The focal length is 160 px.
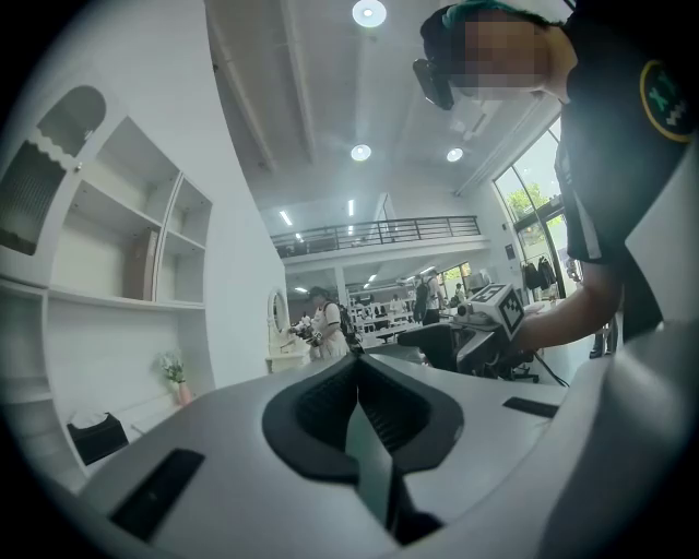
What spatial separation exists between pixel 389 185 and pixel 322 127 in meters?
3.065

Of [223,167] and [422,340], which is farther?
[223,167]

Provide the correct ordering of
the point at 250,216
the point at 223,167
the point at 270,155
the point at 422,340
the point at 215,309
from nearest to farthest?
1. the point at 422,340
2. the point at 215,309
3. the point at 223,167
4. the point at 250,216
5. the point at 270,155

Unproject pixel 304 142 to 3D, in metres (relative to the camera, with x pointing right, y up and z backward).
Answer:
(-1.575, 4.406, -4.433)

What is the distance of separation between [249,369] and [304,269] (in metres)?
4.167

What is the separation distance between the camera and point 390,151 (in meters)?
4.777

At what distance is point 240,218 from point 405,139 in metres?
5.629

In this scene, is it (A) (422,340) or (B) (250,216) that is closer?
(A) (422,340)

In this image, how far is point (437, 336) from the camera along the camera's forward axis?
0.274 metres

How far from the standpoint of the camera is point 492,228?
5.035m

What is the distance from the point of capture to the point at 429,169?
5363mm

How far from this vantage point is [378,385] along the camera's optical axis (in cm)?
7.0

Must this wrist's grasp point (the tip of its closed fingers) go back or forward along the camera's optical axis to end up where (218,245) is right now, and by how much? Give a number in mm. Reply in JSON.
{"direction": "forward", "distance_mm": 1070}

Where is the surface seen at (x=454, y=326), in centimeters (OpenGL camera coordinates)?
(18.3, -9.1, -25.9)

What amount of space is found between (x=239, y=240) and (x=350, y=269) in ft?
13.522

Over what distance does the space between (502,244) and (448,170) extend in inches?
139.21

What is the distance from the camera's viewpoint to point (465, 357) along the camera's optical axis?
0.177 meters

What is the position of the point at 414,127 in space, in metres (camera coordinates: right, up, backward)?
(1.960, 4.695, -3.942)

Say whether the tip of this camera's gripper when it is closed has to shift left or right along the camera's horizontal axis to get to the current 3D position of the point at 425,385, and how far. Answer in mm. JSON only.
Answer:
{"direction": "right", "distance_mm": 20}

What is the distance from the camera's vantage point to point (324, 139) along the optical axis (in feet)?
14.240

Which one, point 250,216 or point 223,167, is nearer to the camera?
point 223,167

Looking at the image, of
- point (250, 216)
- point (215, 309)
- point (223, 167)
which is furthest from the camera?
point (250, 216)

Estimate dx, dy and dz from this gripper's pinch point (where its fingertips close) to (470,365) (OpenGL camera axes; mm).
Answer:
(150, -66, -67)

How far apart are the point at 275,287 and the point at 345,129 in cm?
510.9

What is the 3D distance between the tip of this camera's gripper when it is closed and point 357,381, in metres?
0.027

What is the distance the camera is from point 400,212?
558.6cm

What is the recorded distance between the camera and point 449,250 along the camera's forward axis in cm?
533.2
